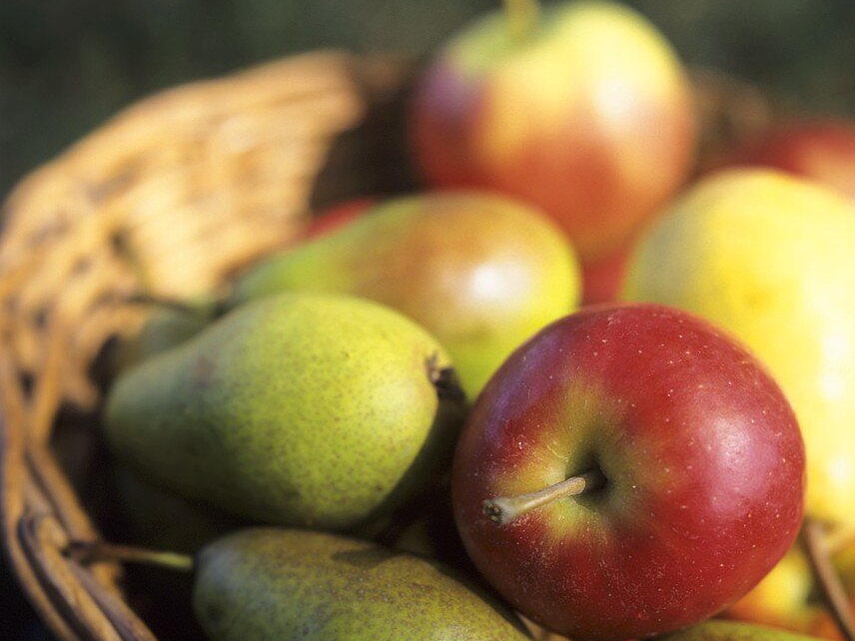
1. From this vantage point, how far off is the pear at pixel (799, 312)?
approximately 0.401 m
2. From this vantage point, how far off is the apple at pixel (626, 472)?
approximately 0.323 m
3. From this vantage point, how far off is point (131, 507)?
approximately 0.395 m
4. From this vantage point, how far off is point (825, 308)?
approximately 0.403 m
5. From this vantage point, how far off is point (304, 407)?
approximately 0.346 m
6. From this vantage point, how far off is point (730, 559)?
approximately 0.328 m
